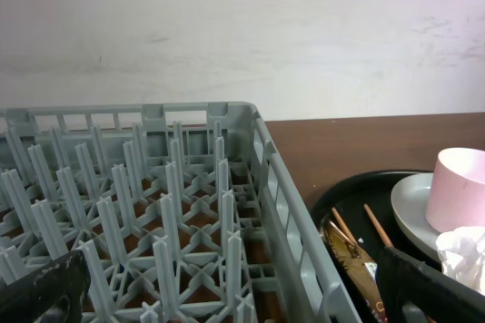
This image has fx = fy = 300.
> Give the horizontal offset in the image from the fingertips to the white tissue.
right by 8.4 in
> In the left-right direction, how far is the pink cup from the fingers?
right by 9.0 in
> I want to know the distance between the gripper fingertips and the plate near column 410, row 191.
around 14.7 in
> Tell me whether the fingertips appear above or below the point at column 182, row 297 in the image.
above
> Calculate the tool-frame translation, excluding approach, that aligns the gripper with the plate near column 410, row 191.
right by 9.2 in and down by 5.3 in
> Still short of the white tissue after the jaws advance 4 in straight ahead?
yes
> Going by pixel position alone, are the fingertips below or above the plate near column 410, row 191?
below
